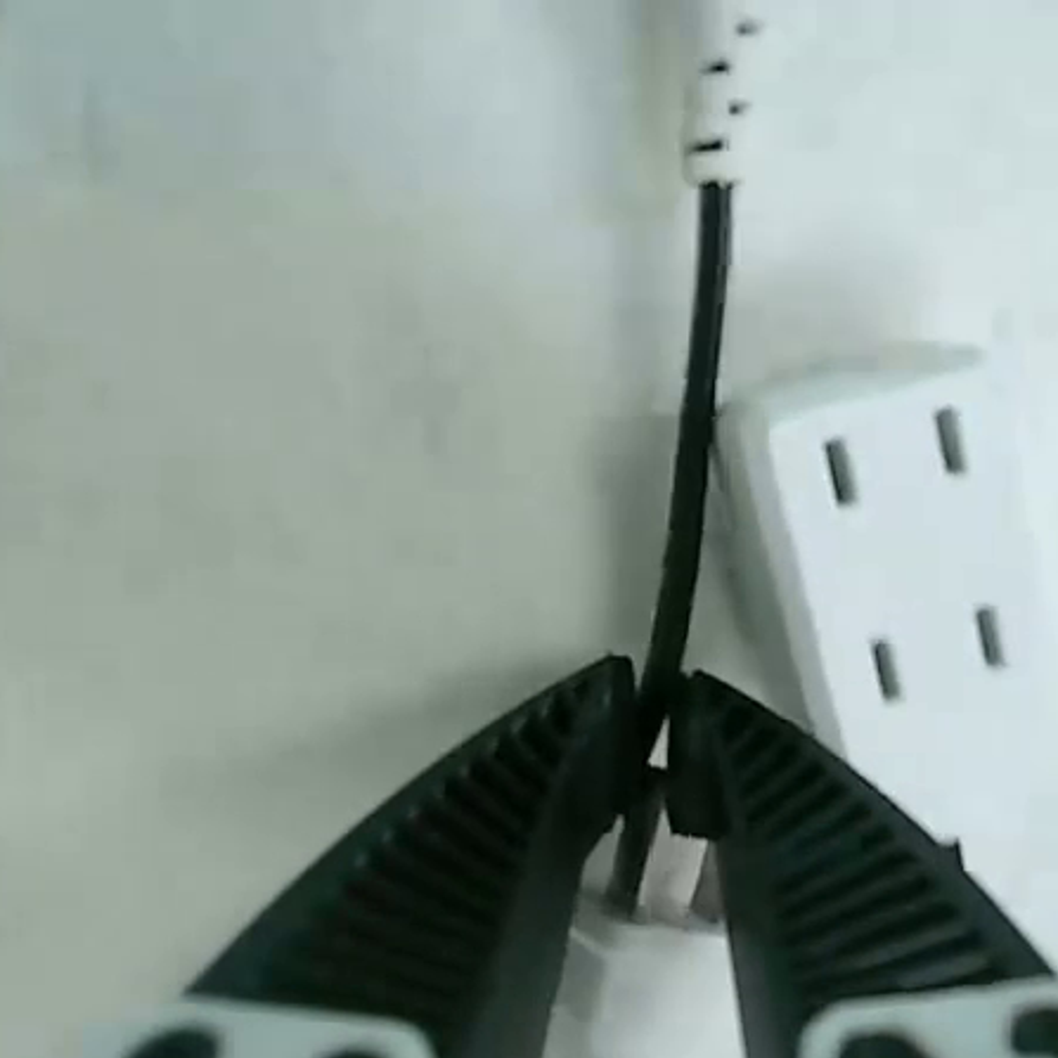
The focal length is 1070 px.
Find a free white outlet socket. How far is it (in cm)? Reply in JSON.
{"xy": [874, 526], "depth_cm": 13.1}
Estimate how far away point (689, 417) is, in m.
0.126
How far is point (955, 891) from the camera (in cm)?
9.4
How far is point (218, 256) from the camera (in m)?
0.121
